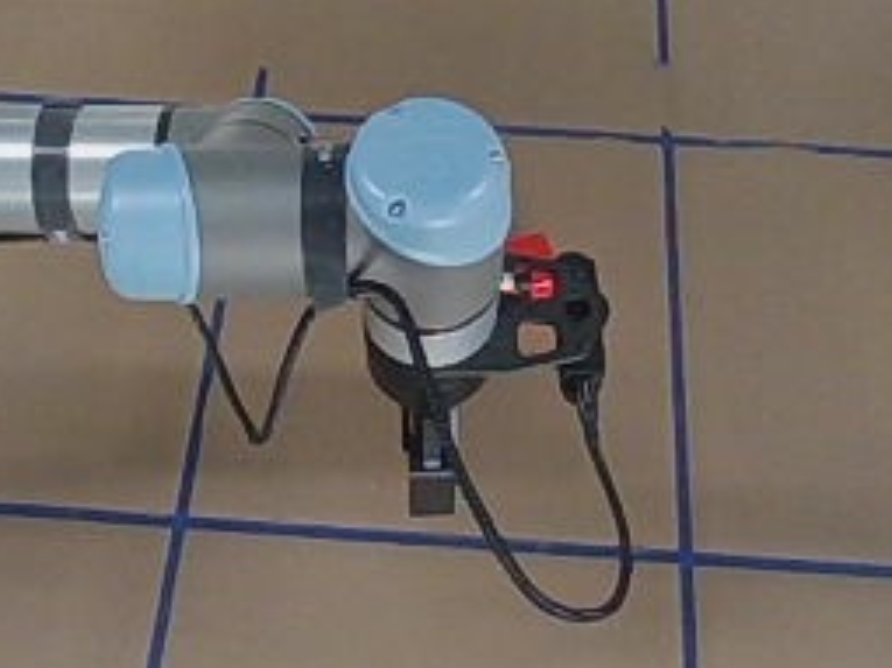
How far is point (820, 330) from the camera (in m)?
1.124
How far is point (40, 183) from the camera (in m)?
0.721
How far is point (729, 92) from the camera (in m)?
1.271
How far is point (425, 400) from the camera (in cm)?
72.7
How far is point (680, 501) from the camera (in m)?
1.034
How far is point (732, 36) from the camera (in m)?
1.312
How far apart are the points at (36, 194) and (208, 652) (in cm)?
43.0
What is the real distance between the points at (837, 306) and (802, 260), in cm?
5.1
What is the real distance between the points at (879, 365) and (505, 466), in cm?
33.5
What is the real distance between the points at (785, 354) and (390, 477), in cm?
35.6
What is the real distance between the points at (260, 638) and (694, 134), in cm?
60.9
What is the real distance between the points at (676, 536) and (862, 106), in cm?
48.7
